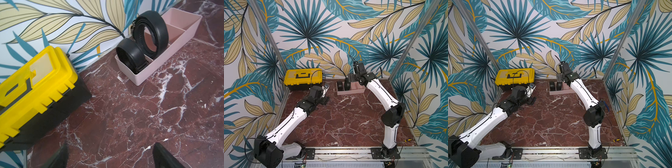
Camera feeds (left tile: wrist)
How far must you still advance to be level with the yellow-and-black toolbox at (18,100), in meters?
About 0.167 meters.
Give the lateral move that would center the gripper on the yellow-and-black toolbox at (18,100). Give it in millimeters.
248 millimeters left.
